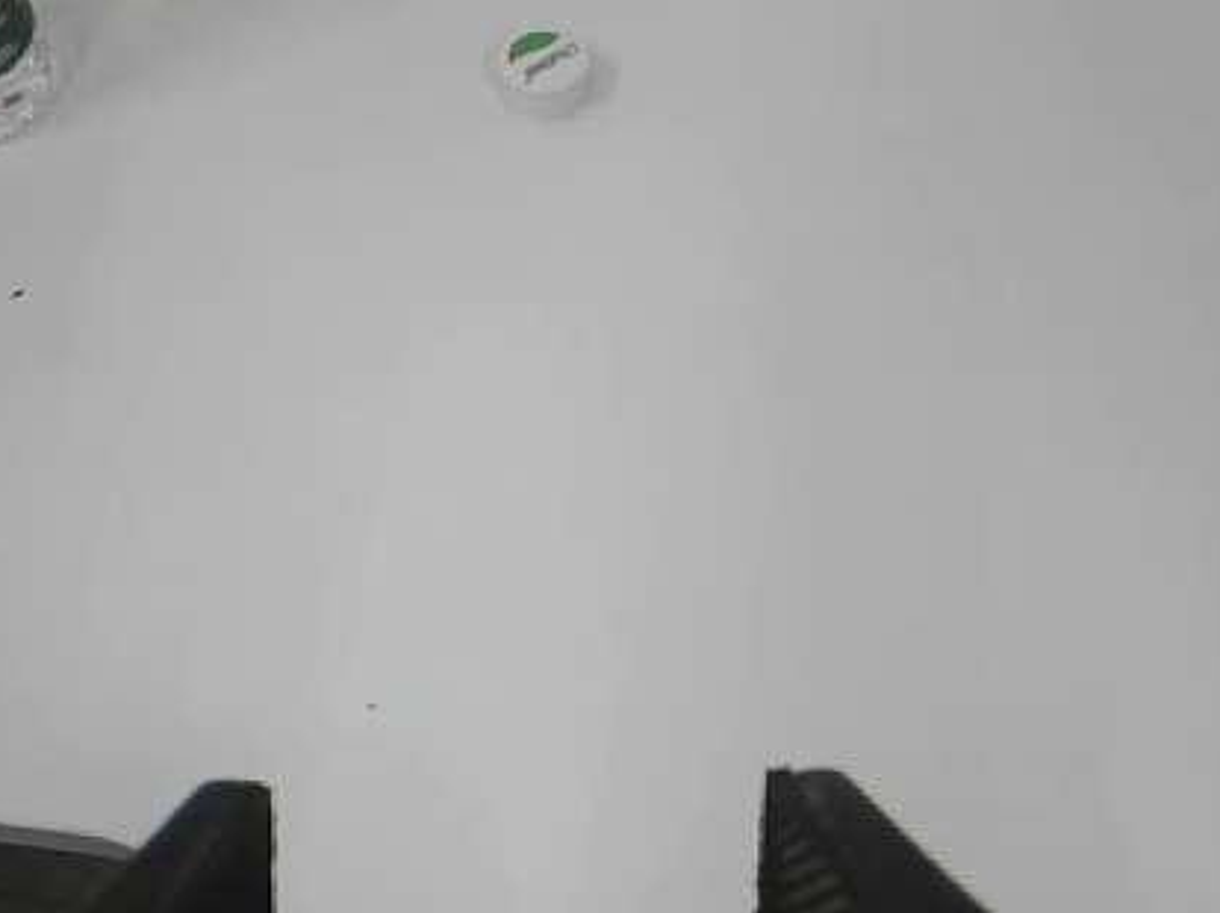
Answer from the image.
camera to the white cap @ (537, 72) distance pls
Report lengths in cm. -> It's about 48.7 cm away.
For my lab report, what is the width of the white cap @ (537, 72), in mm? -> Probably around 35 mm.
